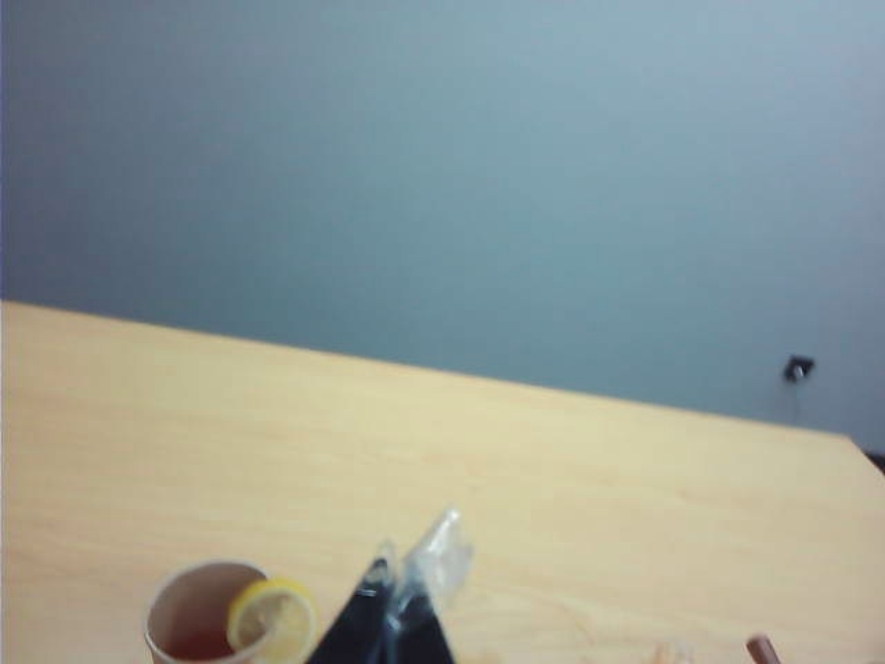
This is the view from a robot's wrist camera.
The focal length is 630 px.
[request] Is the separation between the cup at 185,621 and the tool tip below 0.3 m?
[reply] No
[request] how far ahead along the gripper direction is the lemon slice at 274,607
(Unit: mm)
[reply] 182
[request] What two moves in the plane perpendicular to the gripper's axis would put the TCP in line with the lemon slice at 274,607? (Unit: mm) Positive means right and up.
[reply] (-99, -243)
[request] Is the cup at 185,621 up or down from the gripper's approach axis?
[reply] down
